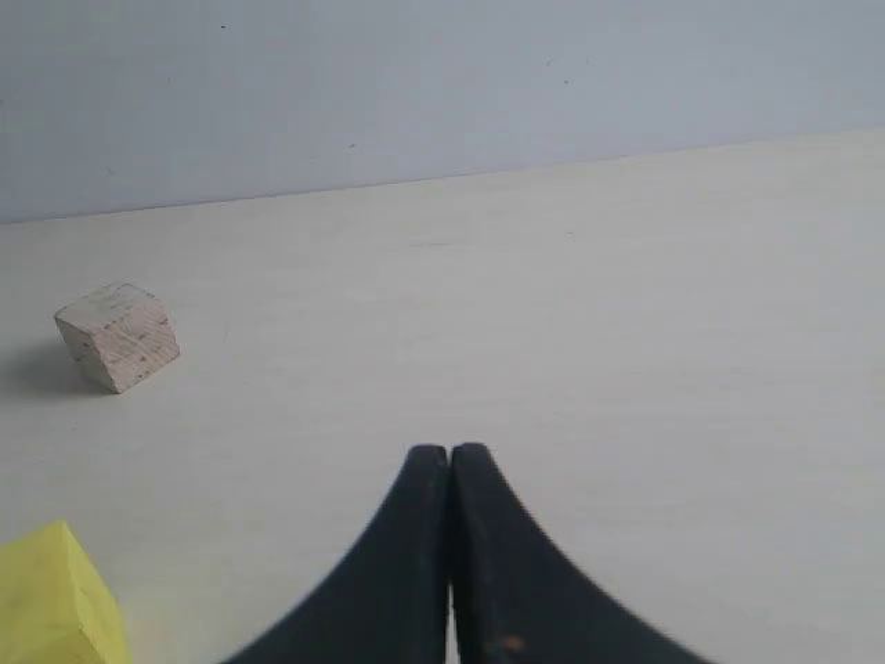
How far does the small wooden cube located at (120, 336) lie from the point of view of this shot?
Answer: 43.8 cm
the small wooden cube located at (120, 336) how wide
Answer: 6.7 cm
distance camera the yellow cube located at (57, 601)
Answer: 24.5 cm
